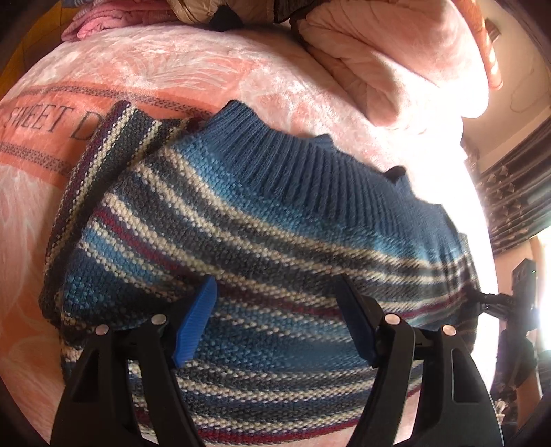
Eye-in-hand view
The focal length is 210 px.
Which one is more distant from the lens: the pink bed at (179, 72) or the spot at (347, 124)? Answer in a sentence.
As for the pink bed at (179, 72) and the spot at (347, 124), the farther away is the spot at (347, 124).
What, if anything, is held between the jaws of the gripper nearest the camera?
Nothing is gripped between the jaws, which are apart in front of the striped knitwear.
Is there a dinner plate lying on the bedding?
No, there is no dinner plate on the bedding.
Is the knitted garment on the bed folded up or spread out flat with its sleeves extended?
It is folded up, with its parts gathered into a bundle.
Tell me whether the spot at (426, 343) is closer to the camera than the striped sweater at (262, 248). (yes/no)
Yes.
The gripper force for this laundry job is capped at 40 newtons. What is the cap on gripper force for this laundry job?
The gripper force is capped at 40 newtons.
